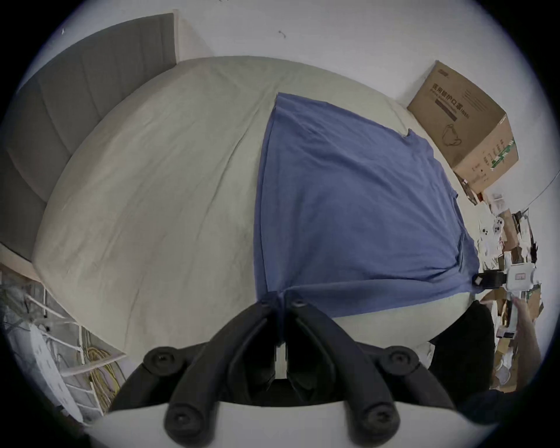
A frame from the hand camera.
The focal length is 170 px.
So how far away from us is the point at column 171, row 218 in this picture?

The point at column 171, row 218 sits about 17.9 cm away.

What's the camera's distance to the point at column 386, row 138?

It's 36.5 cm away.

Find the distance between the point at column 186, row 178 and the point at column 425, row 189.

~51.2 cm

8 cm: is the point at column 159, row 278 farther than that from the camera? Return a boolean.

True

